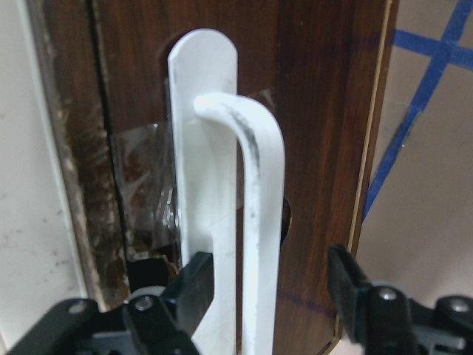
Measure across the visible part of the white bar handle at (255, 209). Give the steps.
Actual span: about 8.6 cm
Opposite edges: (233, 95), (275, 311)
Span in pixels = sqrt((275 - 233)^2 + (311 - 95)^2) = 220 px
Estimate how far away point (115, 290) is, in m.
0.122
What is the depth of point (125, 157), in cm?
11.0
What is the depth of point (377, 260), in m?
0.276
